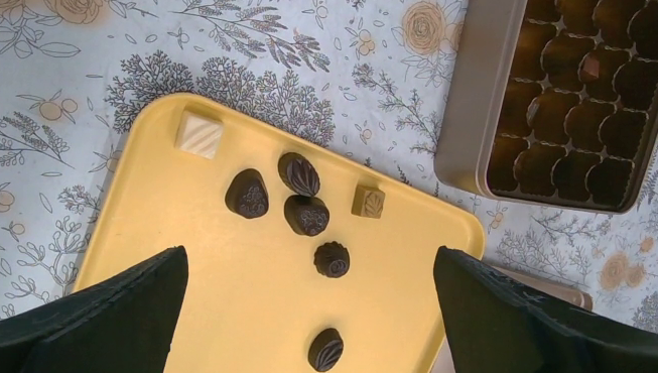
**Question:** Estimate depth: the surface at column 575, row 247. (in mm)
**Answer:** Roughly 461 mm.

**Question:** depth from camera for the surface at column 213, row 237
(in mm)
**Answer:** About 307 mm from the camera.

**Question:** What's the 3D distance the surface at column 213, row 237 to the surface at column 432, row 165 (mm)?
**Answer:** approx 190 mm

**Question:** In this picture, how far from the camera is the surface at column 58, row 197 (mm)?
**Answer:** Close to 268 mm.

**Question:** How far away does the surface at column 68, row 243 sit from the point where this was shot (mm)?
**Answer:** I'd estimate 274 mm.

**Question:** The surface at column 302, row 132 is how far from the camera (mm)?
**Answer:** 321 mm or so.

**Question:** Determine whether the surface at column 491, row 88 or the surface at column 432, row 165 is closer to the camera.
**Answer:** Closer: the surface at column 491, row 88

